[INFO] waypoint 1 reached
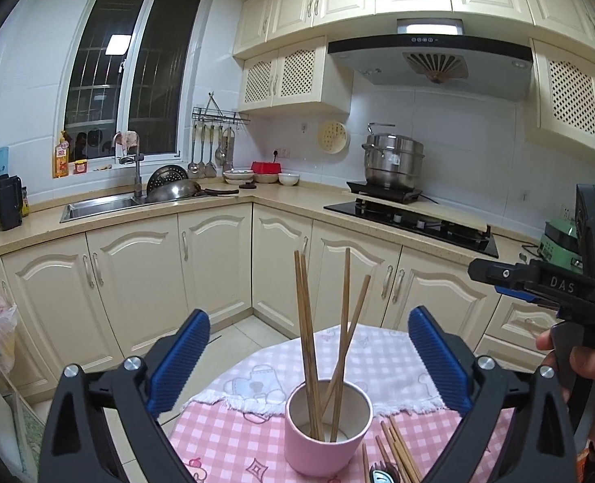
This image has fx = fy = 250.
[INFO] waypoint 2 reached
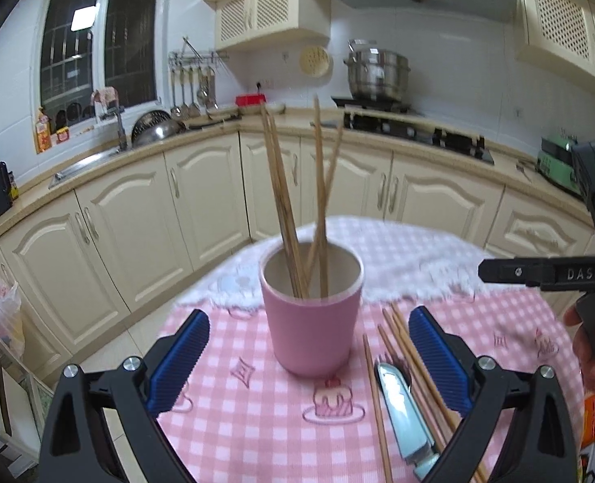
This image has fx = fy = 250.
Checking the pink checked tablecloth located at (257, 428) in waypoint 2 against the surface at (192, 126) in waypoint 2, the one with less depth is the pink checked tablecloth located at (257, 428) in waypoint 2.
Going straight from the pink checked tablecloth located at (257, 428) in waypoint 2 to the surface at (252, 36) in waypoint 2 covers 67.0 inches.
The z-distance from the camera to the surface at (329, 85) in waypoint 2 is 52.3 inches.
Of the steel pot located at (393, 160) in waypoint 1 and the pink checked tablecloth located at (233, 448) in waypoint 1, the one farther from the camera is the steel pot.
